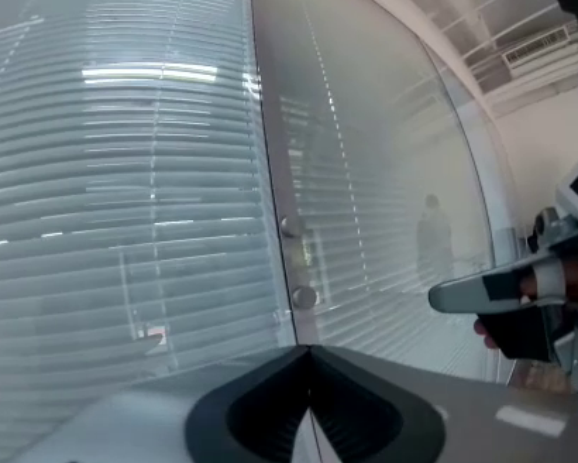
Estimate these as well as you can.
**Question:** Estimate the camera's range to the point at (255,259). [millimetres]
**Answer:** 259 millimetres

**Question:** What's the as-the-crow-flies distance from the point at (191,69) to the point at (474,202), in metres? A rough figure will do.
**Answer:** 0.97 metres

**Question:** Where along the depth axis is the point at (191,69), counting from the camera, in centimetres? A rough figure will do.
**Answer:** 27 centimetres

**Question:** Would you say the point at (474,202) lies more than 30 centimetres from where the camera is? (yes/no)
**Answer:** Yes

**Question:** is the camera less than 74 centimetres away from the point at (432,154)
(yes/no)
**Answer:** Yes

